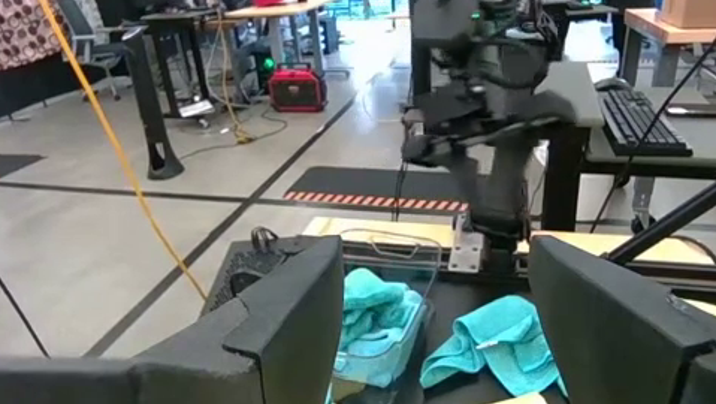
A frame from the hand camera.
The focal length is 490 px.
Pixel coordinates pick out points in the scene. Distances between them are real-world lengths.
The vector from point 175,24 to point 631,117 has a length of 4444 millimetres.
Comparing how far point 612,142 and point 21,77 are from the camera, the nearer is point 612,142.
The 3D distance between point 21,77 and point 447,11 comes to 6971 millimetres.
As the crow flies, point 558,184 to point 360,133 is 3324 millimetres.
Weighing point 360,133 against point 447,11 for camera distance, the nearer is point 447,11.
